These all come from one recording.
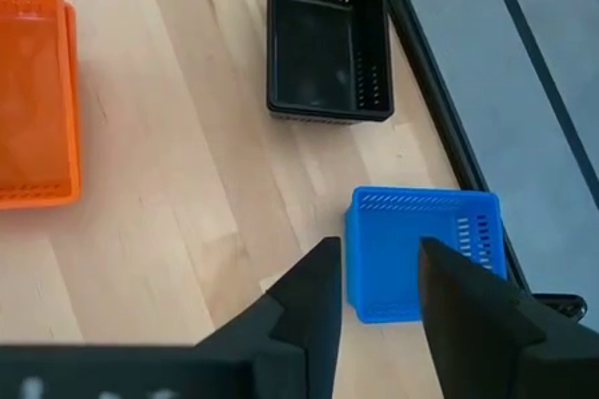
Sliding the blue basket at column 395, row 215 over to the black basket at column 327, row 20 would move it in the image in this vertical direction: up.
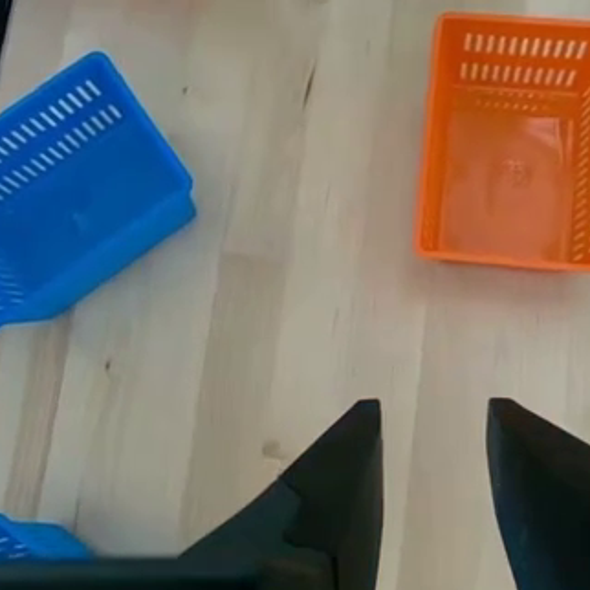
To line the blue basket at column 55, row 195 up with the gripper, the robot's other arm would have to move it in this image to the right.
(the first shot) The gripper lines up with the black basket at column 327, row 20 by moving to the left.
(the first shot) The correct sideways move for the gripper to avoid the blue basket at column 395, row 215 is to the left.
